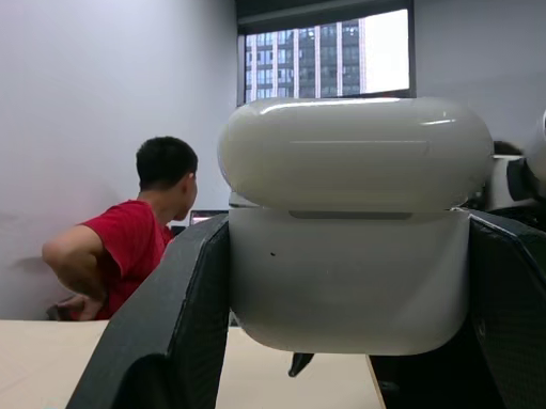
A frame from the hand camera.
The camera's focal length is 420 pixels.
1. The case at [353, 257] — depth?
8.6 cm
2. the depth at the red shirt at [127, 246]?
103.5 cm
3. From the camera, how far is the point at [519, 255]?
7.0 cm
